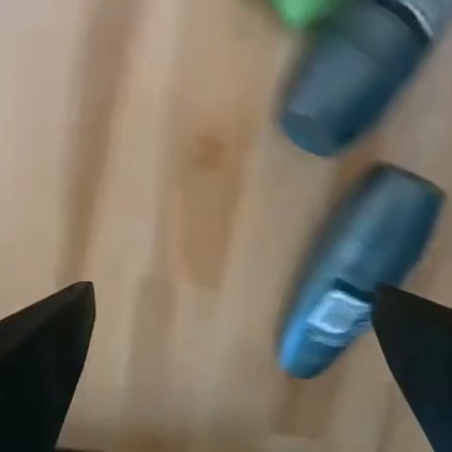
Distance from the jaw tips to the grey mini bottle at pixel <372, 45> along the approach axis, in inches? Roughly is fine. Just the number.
3

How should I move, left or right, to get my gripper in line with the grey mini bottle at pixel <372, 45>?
right

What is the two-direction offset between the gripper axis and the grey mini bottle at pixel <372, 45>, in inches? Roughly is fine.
right 2, up 3

